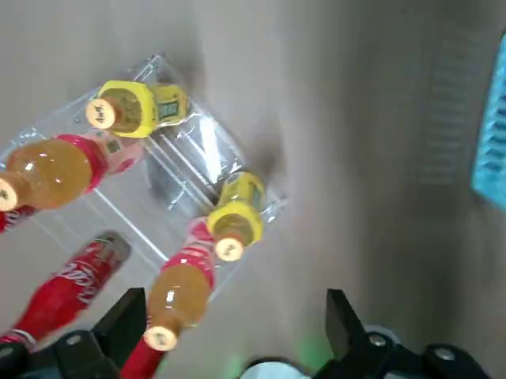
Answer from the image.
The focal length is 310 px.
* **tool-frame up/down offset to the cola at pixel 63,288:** down 6.1 centimeters
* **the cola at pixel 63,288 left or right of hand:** left
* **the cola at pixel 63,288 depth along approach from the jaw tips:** 13.5 centimeters
